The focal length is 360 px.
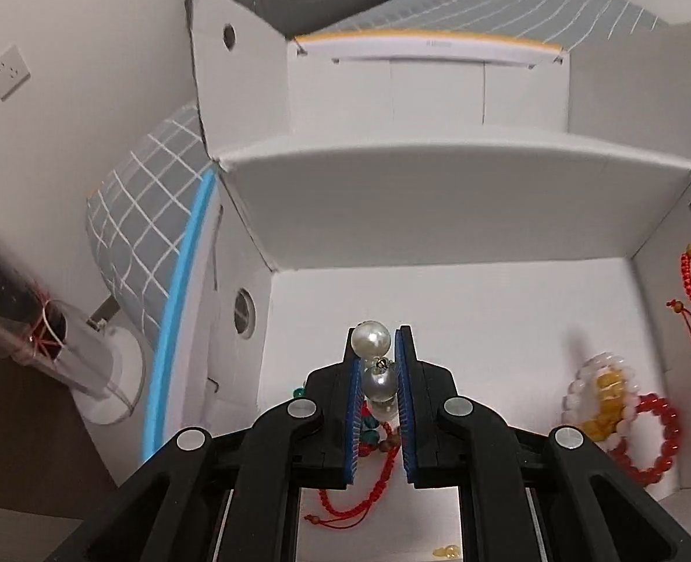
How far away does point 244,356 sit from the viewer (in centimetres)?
22.6

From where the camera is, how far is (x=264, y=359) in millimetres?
255

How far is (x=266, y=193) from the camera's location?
209mm

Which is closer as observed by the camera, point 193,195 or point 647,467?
point 647,467

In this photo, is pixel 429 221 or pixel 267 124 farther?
pixel 267 124

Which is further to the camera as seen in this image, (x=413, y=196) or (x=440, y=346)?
(x=440, y=346)

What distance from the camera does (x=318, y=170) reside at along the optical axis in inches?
7.60

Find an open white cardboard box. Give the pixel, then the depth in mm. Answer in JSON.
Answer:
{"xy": [439, 177], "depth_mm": 194}

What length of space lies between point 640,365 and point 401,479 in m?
0.21

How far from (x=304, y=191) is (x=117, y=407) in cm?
91.9

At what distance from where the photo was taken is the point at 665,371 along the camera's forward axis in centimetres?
19.9

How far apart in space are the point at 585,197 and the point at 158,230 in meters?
0.38

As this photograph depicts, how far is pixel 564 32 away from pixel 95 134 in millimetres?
1097

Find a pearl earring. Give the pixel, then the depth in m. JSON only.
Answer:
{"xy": [372, 340], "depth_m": 0.108}

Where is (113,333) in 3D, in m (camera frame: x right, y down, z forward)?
(-0.684, 0.165, 0.885)

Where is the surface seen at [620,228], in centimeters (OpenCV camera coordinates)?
(21.5, -3.8, 21.9)

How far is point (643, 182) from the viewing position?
175mm

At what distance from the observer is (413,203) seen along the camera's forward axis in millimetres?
214

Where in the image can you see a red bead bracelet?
(651, 436)

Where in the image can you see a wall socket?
(8, 72)

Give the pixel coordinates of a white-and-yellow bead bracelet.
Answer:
(602, 398)

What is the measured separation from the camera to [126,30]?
0.54m
